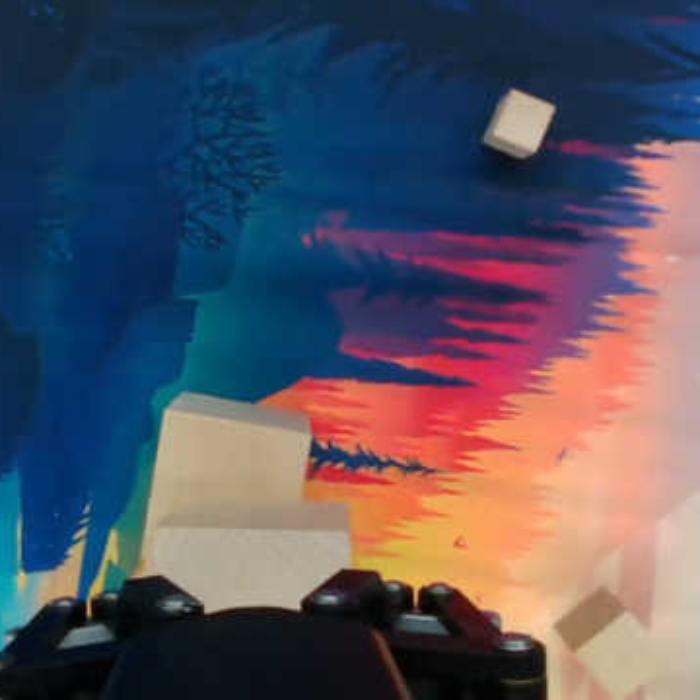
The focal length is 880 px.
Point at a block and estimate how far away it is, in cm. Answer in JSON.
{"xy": [525, 113], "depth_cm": 36.9}
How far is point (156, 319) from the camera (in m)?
0.400
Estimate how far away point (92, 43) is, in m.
0.389
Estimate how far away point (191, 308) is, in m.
0.399
